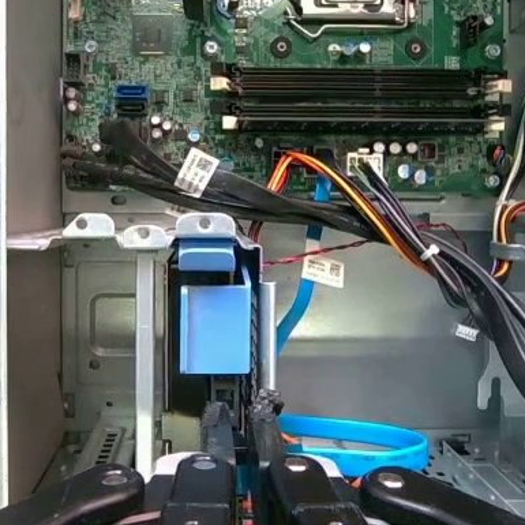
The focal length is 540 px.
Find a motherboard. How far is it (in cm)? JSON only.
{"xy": [254, 19], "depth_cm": 29.7}
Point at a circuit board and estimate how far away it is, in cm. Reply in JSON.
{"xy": [130, 36], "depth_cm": 29.6}
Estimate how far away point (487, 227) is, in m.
0.306
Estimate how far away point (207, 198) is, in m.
0.237
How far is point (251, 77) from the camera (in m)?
0.289
